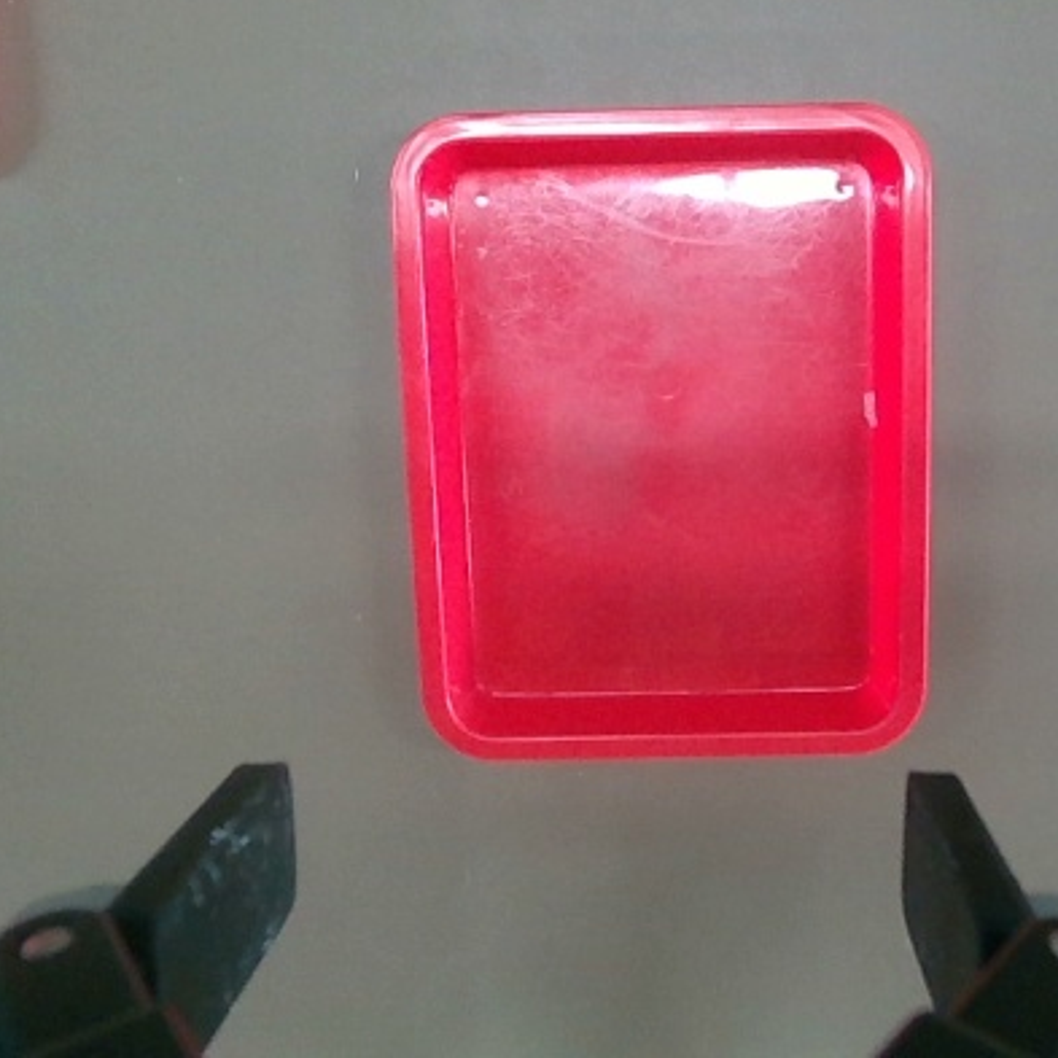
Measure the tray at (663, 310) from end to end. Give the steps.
Actual span ≈ 33.0 cm
Edge pixels: (660, 111), (673, 751)
Span in pixels = √((673 − 660)² + (751 − 111)²) = 640 px
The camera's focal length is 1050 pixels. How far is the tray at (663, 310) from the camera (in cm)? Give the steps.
Depth = focal length × actual span / span in pixels = 1050 × 33.0 / 640 = 54.1 cm
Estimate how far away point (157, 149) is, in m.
0.54
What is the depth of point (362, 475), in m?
0.56
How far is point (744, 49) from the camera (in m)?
0.53
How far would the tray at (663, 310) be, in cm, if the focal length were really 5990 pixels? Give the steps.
Depth = focal length × actual span / span in pixels = 5990 × 33.0 / 640 = 308.9 cm
